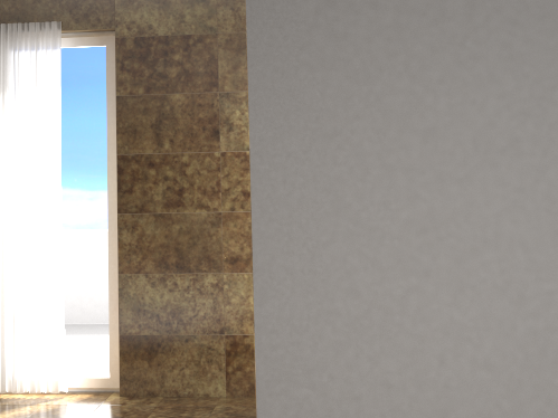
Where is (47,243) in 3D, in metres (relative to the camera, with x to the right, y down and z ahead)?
(-1.40, 0.20, 5.88)

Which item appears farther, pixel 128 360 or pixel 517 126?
pixel 128 360

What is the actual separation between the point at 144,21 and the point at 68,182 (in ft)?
50.1

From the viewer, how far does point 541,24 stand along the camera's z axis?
1869 millimetres

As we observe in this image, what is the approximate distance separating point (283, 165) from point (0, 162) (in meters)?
4.31

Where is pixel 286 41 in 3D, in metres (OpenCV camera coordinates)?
(0.02, -0.33, 1.91)

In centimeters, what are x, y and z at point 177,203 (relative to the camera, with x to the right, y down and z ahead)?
(-61, -4, 584)

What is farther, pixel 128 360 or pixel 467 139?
pixel 128 360

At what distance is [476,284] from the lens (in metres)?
1.91

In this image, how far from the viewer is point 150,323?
5893mm

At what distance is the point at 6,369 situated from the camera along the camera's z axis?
5.96m

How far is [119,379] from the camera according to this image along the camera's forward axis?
19.8ft

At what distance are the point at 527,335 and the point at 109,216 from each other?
4350 mm

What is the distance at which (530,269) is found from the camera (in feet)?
6.24

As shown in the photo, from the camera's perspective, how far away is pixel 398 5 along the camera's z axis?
1.89 meters

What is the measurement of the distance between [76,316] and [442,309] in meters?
7.03

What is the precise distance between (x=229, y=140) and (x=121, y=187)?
719 mm

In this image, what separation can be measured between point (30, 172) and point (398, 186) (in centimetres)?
432

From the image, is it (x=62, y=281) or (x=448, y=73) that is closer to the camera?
(x=448, y=73)

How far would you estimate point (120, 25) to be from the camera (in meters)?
5.80

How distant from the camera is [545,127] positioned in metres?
1.88
